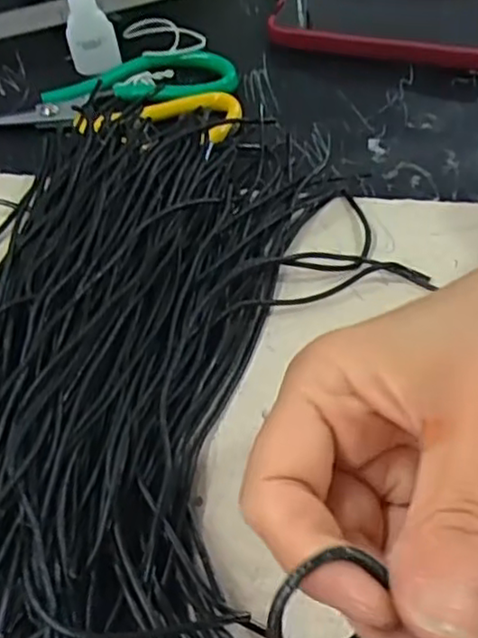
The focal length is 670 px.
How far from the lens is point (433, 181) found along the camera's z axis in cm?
38.1

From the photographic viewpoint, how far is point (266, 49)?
1.558ft

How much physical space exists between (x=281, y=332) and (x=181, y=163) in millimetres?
108

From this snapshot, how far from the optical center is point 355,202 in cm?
34.3

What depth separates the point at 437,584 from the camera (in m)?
0.121

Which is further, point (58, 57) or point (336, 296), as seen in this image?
point (58, 57)

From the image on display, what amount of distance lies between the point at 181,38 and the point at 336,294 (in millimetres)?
287

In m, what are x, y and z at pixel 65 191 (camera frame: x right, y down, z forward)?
(-0.083, -0.060, 0.325)

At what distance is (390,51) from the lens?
1.495 feet

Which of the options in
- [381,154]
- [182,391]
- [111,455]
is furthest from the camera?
[381,154]

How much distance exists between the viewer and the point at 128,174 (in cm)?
33.4

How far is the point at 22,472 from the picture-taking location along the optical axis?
0.753ft

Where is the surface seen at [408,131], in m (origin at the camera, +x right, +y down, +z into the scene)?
(0.104, -0.115, 0.416)

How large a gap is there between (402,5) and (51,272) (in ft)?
1.269

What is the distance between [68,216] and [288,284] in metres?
0.107

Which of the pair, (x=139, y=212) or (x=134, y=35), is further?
(x=134, y=35)

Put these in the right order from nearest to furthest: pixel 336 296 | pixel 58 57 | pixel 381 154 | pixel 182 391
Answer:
pixel 182 391 → pixel 336 296 → pixel 381 154 → pixel 58 57

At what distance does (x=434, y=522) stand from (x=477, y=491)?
1.1 centimetres

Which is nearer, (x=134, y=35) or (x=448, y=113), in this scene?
(x=448, y=113)

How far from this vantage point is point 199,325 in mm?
283

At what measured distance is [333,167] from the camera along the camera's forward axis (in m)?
0.405

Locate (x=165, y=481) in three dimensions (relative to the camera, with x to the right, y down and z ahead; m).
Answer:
(-0.027, 0.059, 0.238)

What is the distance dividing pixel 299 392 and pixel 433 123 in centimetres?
31.1
